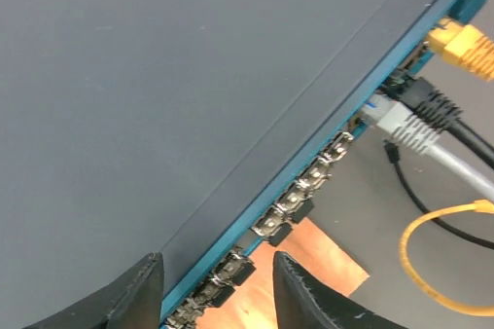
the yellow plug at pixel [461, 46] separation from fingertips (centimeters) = 13
